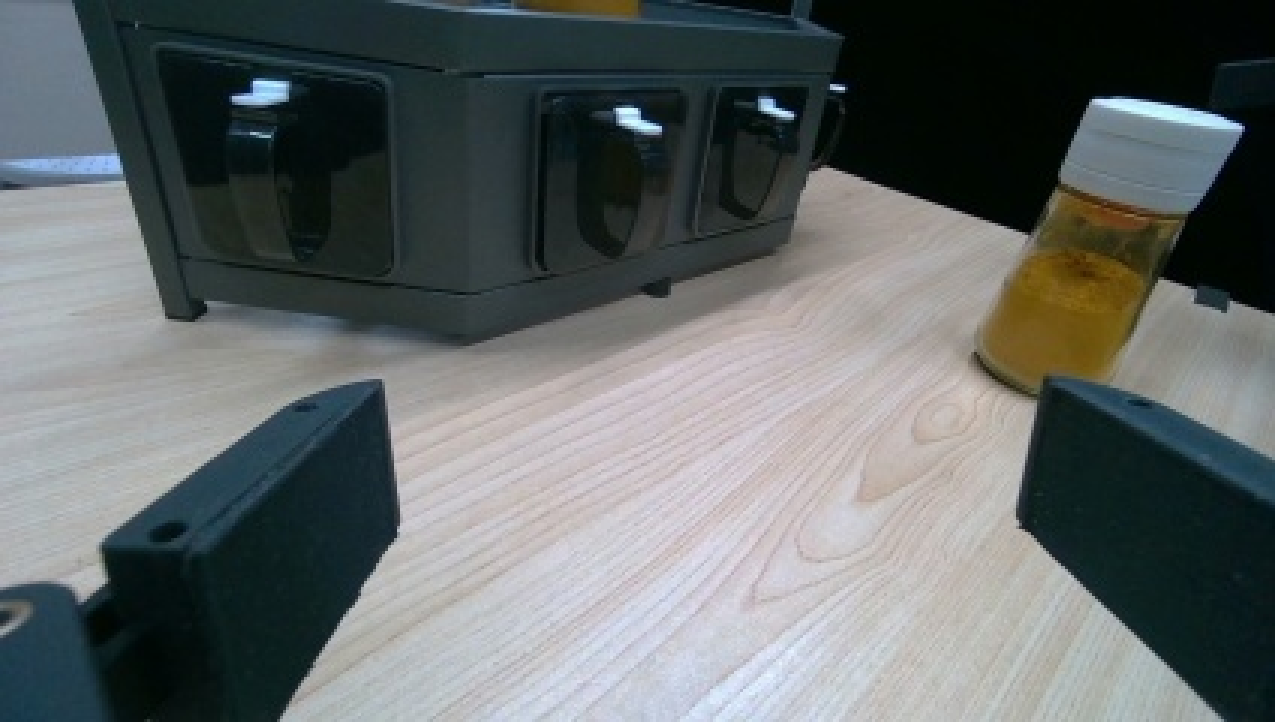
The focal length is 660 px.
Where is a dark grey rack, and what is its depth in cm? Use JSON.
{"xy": [452, 148], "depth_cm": 25.2}
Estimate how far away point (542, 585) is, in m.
0.196
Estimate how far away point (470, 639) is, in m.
0.178
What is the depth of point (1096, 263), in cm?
29.5
